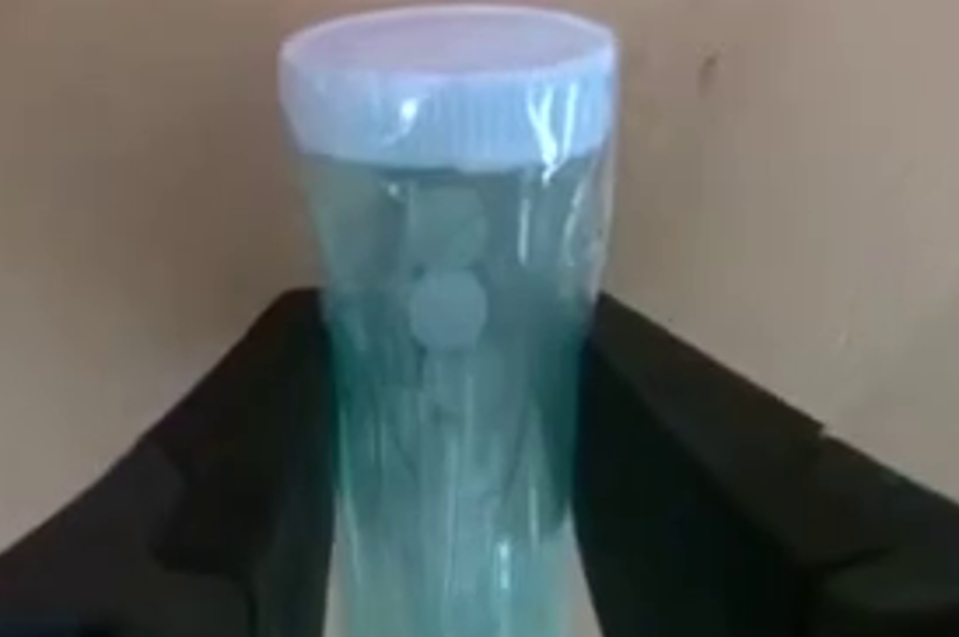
Compute the real length of the white cap at (421, 85).
A: 3 centimetres
B: 6 centimetres
Answer:
A
How far does the white cap at (421, 85) lie from the point of view of this shot?
A: 13 centimetres
B: 9 centimetres
C: 20 centimetres
D: 6 centimetres
Answer:
B
